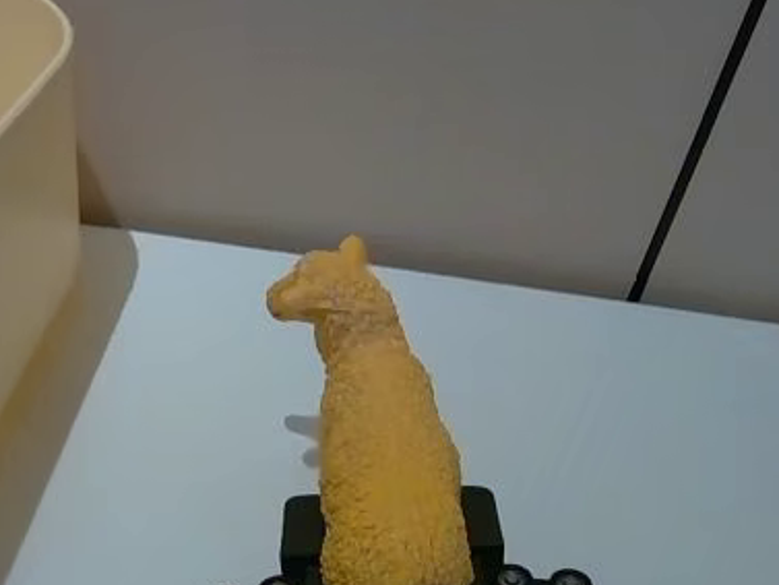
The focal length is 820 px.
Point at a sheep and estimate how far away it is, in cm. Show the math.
Pixel: (383, 451)
Edges: (319, 474), (455, 448)
Size in pixels = sqrt((455 - 319)^2 + (474 - 448)^2) = 138 px
True size ≈ 2.8 cm
Distance from the camera = focal length * true size / size in pixels = 820 * 2.8 / 138 = 16.6 cm
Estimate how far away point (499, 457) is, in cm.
23.1
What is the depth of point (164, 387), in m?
0.23
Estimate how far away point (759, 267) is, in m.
0.28
